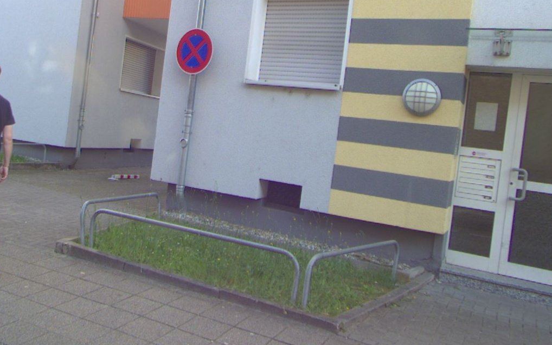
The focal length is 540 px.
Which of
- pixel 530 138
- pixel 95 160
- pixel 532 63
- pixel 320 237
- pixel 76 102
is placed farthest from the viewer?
pixel 95 160

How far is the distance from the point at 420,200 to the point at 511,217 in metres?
0.98

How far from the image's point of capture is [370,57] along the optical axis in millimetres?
6317

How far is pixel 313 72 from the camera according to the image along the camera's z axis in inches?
271

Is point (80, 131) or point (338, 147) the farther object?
point (80, 131)

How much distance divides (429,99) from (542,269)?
2.06 m

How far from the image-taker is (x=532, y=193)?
20.3 ft

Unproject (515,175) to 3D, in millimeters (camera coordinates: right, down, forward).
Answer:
(2546, 14, 6223)

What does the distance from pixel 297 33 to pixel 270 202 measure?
6.98ft

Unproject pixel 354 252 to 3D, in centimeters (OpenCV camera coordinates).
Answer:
(88, 89, 650)

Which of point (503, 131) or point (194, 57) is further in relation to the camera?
point (194, 57)

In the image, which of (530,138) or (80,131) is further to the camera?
(80,131)

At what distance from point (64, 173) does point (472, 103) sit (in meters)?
8.28

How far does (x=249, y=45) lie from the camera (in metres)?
6.88

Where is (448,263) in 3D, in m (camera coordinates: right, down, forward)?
(1.90, 0.98, 6.47)

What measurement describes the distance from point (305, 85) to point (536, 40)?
251cm

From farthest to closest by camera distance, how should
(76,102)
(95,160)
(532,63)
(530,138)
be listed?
(95,160) → (76,102) → (530,138) → (532,63)

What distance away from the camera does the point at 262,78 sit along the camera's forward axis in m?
7.12

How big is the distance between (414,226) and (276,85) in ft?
7.29

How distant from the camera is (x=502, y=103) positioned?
6.29 metres

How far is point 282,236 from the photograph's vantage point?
22.4 feet

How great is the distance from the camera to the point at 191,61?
22.9ft

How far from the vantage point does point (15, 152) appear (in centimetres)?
448
